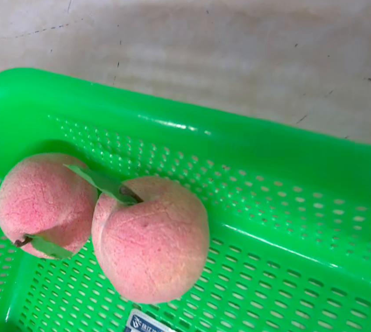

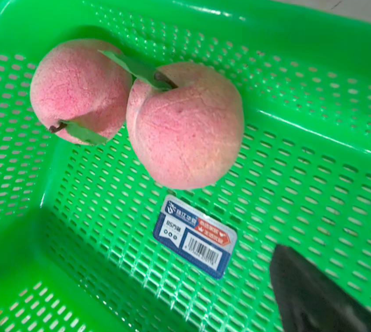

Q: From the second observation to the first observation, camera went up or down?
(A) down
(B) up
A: B
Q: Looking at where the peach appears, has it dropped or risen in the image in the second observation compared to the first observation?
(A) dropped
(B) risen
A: B
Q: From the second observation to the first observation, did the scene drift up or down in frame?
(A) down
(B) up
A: A
